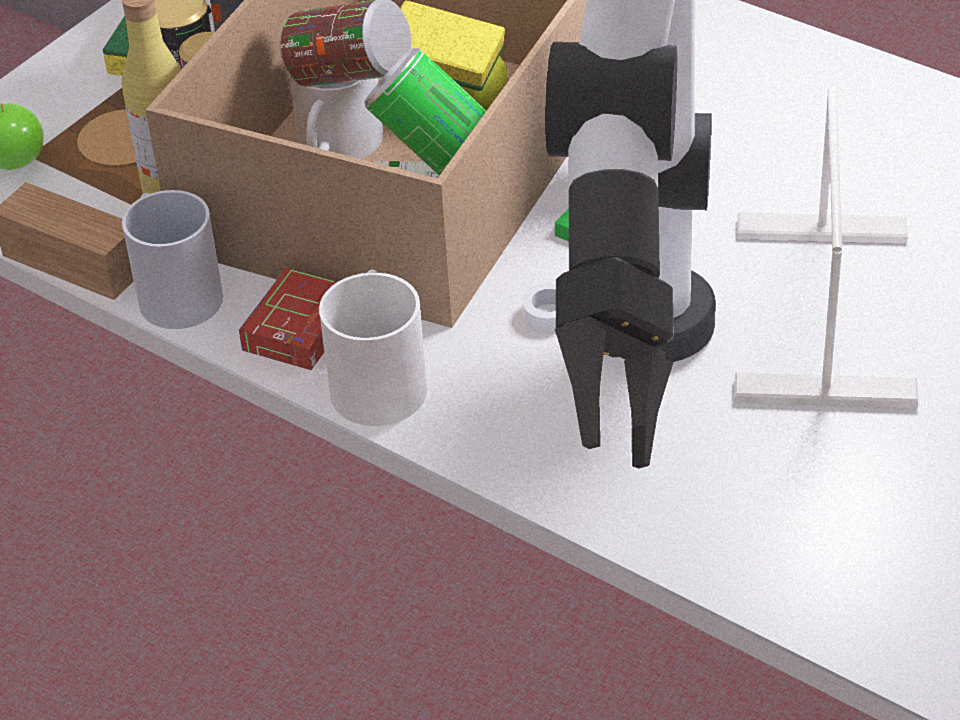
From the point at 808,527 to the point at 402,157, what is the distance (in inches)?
24.49

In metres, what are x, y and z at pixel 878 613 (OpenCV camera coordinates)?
(0.320, 0.204, 1.797)

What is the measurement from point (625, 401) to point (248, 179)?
40.2cm

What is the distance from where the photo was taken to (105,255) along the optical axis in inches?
81.86

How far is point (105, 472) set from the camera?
301.0 centimetres

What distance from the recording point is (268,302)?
206.2 centimetres

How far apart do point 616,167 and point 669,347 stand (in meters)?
0.45

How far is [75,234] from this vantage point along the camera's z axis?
2.10 m

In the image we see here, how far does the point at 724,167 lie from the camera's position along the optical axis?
7.276 feet

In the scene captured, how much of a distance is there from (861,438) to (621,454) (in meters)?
0.21

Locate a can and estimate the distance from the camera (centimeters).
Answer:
[424, 109], 204.1 centimeters

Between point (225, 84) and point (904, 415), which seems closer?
point (904, 415)

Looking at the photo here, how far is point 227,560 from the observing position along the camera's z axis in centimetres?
288.5

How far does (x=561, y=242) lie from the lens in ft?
7.04

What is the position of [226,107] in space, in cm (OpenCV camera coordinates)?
(-24.7, -24.6, 217.8)

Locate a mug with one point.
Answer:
(375, 364)

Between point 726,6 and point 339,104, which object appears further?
point 726,6

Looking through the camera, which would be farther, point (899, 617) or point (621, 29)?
point (899, 617)

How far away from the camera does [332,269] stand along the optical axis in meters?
2.08
